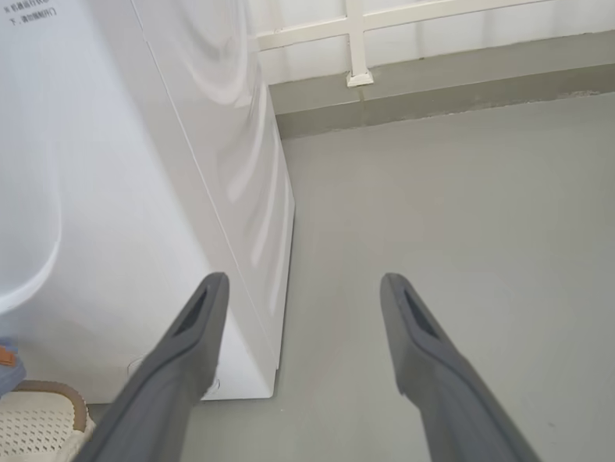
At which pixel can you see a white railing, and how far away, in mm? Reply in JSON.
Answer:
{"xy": [495, 1], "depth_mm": 886}

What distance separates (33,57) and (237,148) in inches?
8.97

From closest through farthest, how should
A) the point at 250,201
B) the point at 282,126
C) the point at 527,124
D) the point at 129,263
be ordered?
the point at 129,263 → the point at 250,201 → the point at 527,124 → the point at 282,126

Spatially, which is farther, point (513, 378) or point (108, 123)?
point (513, 378)

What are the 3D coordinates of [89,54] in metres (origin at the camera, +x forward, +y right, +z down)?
(0.202, -0.119, -0.097)

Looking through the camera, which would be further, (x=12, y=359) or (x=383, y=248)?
(x=383, y=248)

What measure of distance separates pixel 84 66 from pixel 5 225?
19.5 cm

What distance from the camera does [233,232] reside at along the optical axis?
0.376 m

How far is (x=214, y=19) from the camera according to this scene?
0.380 metres

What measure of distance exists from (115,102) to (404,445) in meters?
0.420

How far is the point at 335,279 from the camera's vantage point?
614 mm

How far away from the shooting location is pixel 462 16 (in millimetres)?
999

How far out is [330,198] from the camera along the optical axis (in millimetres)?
780

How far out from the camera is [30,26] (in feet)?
0.639

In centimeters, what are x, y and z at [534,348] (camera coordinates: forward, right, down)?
(47.4, 27.0, 14.0)

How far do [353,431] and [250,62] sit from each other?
47.9cm

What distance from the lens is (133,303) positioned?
34.9 centimetres

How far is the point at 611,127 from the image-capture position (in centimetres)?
78.4
